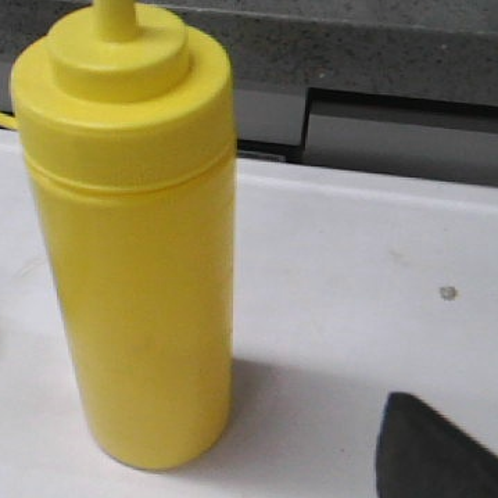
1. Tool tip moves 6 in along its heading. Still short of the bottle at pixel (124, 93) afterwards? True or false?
False.
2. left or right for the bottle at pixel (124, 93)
Left.
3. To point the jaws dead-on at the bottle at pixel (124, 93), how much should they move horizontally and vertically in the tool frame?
Left 0.6 in / up 2.0 in.
